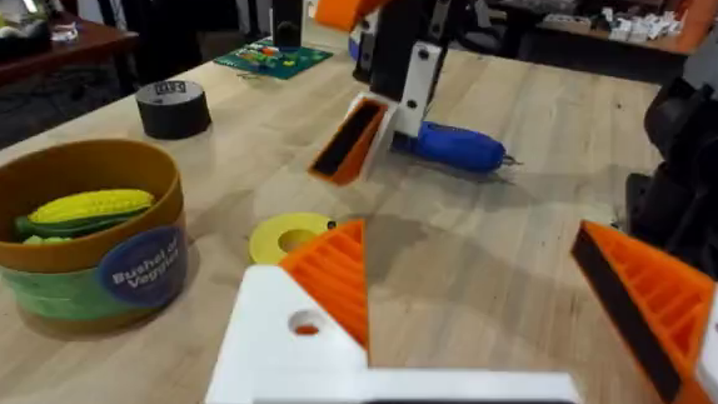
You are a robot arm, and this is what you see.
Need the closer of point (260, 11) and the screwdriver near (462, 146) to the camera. the screwdriver near (462, 146)
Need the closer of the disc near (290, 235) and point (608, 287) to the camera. point (608, 287)
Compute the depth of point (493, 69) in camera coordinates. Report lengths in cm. 87.0 centimetres
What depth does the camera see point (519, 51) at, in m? 1.653 metres
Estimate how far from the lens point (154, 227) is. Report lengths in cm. 31.5 centimetres
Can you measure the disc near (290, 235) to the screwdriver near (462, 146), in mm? 234 millimetres
